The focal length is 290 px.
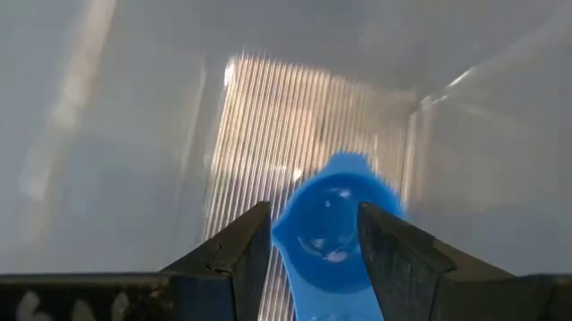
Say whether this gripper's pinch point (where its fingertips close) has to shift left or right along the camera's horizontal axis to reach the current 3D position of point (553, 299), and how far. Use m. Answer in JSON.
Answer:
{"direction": "right", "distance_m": 0.023}

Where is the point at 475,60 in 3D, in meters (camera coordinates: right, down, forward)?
(0.128, -0.071, 0.196)

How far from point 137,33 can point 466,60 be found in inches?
8.23

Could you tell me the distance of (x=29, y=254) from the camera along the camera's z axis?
14.1cm

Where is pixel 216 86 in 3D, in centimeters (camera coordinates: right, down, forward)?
(-4.1, -4.4, 16.5)

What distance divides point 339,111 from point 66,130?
0.491ft

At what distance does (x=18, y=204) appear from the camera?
143mm

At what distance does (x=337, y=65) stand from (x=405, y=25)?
5.7 cm

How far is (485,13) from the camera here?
20.2cm

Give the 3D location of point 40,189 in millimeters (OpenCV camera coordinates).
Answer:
(-126, 13, 145)

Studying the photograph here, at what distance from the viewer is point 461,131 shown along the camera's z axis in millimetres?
187

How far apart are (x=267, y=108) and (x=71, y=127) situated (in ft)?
0.342

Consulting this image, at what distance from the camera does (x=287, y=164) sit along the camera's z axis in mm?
166

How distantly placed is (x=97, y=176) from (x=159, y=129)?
39mm

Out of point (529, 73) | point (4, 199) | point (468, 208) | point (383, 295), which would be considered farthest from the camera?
point (529, 73)

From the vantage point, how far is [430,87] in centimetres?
18.7

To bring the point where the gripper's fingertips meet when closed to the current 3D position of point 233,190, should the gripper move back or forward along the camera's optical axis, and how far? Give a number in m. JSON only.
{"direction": "forward", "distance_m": 0.050}

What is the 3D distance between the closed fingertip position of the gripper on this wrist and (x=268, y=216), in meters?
0.024

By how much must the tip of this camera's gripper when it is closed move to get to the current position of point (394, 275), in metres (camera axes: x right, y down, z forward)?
(0.018, 0.011, -0.033)

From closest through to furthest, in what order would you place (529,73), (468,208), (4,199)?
(4,199) → (468,208) → (529,73)

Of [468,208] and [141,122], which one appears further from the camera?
[468,208]

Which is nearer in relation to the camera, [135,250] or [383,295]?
[383,295]

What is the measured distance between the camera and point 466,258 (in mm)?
64

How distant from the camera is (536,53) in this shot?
0.205 meters

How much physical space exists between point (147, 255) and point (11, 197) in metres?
0.072

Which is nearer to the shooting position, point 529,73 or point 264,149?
point 264,149

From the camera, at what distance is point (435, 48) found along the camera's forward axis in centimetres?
19.1
